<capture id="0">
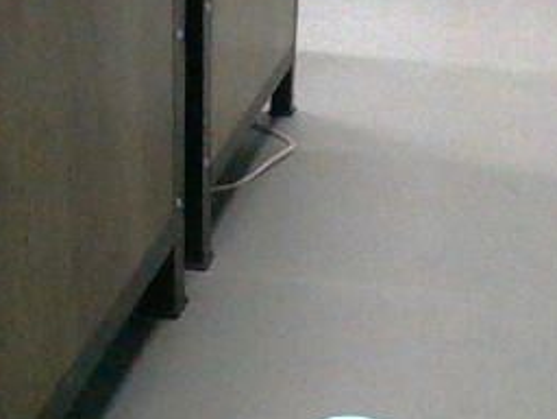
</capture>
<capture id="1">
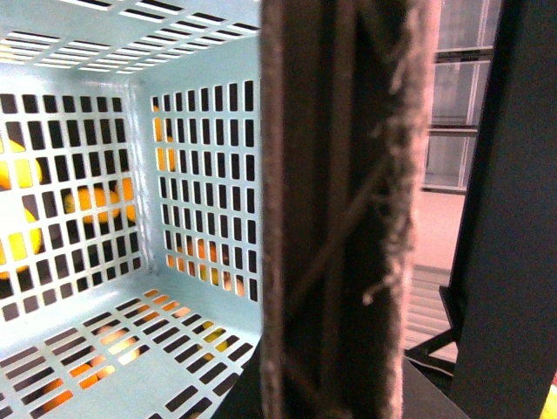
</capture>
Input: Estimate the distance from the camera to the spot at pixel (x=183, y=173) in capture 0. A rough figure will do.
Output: about 42 inches
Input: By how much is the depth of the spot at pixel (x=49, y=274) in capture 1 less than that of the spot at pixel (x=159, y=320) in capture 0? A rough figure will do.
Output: 29 inches
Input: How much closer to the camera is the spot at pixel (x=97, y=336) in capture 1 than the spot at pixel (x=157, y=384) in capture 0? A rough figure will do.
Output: 24 inches
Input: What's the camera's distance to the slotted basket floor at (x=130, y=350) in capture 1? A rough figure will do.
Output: about 11 inches
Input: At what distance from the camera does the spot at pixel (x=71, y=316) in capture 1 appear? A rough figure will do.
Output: about 12 inches
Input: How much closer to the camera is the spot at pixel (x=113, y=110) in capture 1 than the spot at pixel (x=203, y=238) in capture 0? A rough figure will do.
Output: 32 inches
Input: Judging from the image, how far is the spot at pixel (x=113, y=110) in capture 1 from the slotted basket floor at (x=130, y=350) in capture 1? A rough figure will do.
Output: about 8 inches
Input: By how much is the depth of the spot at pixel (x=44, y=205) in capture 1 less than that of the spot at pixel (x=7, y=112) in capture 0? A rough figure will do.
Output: 12 inches
